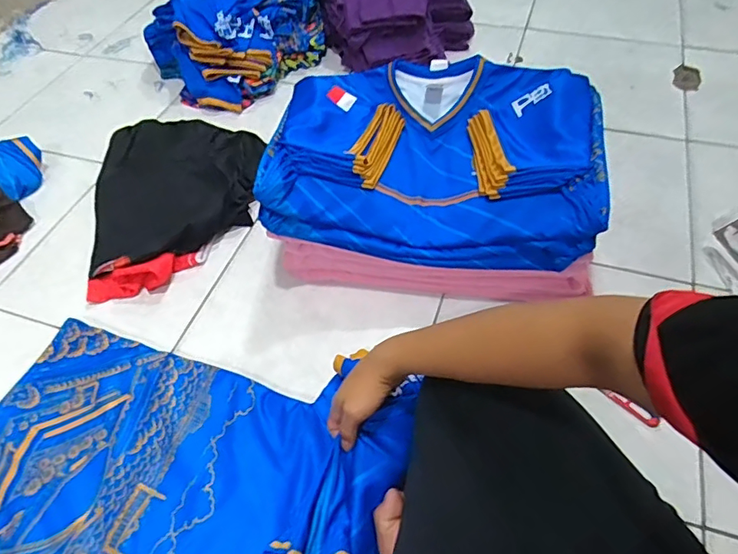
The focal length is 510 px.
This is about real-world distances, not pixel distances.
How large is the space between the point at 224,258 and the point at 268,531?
0.50 meters

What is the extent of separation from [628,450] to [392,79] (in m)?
0.71

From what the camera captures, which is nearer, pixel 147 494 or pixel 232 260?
pixel 147 494

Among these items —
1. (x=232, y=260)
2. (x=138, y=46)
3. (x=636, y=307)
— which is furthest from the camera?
(x=138, y=46)

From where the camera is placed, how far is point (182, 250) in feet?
3.25

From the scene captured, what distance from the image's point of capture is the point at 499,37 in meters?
1.42

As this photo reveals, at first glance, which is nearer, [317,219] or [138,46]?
[317,219]

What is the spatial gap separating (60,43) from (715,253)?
6.231ft

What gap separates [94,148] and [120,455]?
2.681ft

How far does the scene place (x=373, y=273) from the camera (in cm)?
89.4

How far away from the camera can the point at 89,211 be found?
1091 mm

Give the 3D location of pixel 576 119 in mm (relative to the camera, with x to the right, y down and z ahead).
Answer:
(335, -254, 822)

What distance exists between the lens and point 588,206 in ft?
2.40

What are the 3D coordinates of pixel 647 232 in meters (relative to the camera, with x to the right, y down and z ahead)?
(0.542, -0.086, 0.991)

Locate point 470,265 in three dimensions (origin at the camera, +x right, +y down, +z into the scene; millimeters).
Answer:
(169, -18, 847)

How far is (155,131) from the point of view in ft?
3.86

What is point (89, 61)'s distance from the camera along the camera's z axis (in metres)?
1.53

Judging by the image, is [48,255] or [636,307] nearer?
[636,307]

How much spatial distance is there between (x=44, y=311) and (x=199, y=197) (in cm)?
35.2

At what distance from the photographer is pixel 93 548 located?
664 millimetres

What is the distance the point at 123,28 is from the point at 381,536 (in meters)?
1.75

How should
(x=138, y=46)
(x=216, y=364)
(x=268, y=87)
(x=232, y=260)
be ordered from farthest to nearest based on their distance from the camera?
(x=138, y=46) > (x=268, y=87) > (x=232, y=260) > (x=216, y=364)

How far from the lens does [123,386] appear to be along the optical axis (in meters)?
0.80
